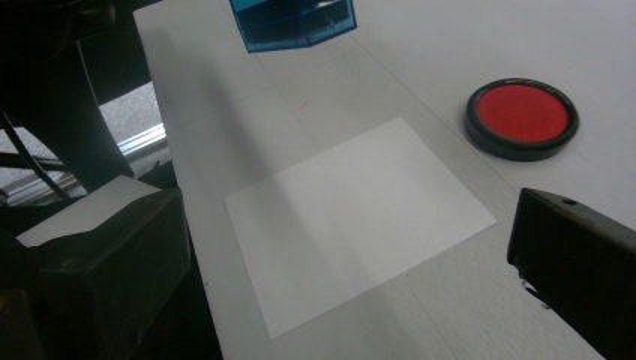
- the paper at <351, 216> actual length: 14.6 cm.
